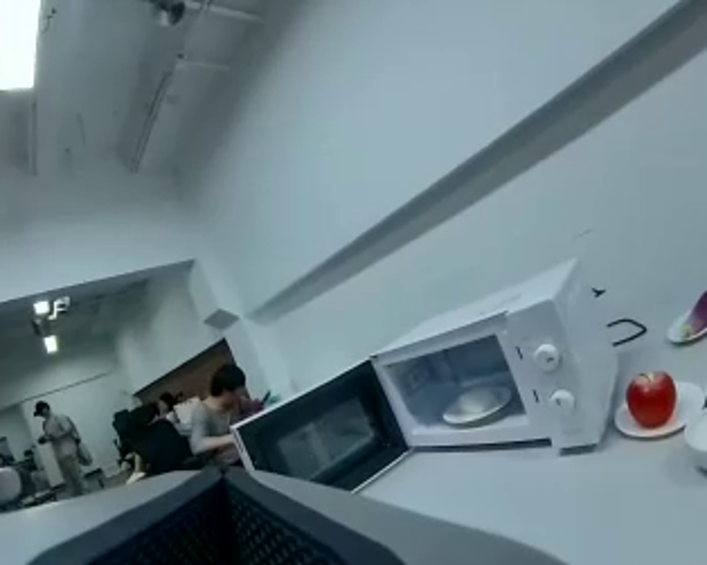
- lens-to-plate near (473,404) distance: 0.73 m
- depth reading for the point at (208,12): 1.63 m
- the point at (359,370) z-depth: 0.77 m
